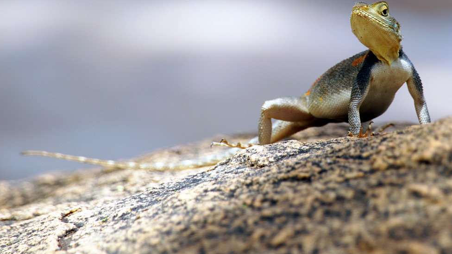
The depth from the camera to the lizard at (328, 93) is 0.223 m.
